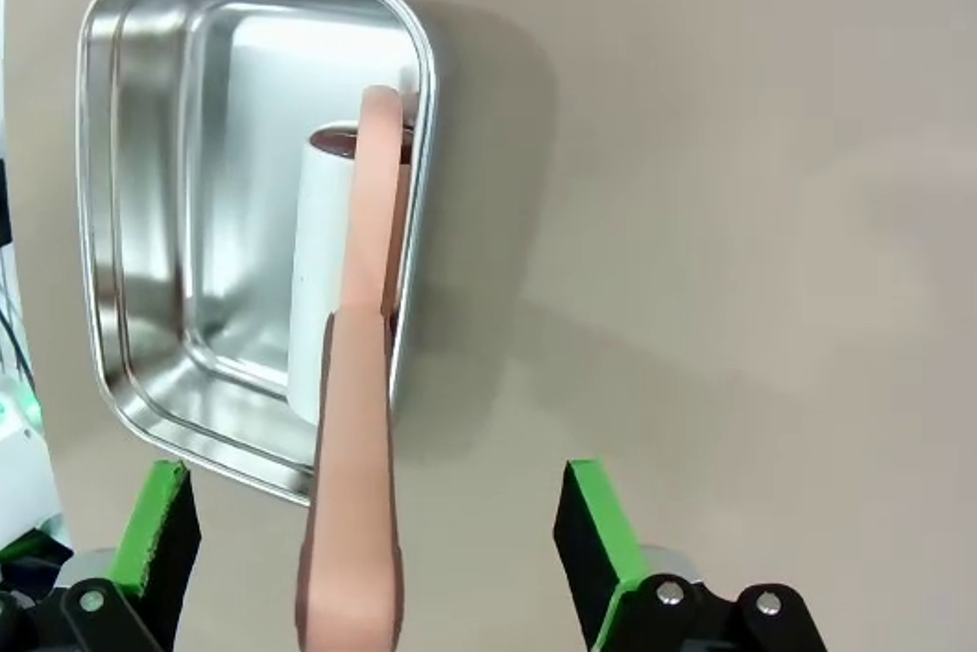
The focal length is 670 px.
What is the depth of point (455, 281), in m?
0.253
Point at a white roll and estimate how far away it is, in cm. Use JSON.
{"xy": [325, 174], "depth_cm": 20.2}
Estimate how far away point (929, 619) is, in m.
0.228
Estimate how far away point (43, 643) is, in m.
0.093
